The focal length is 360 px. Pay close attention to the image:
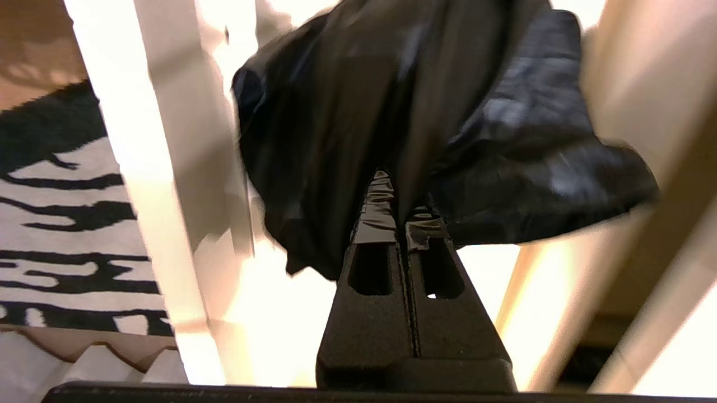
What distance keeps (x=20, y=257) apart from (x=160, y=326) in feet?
0.960

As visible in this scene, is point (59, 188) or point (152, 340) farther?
point (152, 340)

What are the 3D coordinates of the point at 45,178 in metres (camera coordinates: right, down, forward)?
(-0.528, -0.036, 0.601)

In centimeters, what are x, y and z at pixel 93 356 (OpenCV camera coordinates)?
(-60.7, 35.6, 81.4)

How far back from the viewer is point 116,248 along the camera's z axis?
2.204ft

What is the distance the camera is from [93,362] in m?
0.806

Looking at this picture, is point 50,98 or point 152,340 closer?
point 50,98

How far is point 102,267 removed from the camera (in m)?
0.697

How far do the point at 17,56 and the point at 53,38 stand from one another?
0.066 metres

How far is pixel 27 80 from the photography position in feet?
1.692

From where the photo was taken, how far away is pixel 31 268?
28.09 inches

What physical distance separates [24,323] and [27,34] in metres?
0.663

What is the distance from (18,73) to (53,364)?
2.245ft

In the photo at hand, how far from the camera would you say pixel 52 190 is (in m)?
0.612

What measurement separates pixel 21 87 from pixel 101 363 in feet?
2.017

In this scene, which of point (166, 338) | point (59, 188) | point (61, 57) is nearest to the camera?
point (61, 57)

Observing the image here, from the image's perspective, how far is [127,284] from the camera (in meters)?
0.719

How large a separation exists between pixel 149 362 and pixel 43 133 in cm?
56.5

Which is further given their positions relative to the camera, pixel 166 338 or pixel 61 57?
pixel 166 338

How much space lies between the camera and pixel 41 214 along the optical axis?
0.640 metres

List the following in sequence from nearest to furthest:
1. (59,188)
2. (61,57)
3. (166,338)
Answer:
(61,57) < (59,188) < (166,338)

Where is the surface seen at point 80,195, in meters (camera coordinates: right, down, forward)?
(-0.479, -0.009, 0.613)

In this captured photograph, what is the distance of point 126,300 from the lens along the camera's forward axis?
74.1 cm
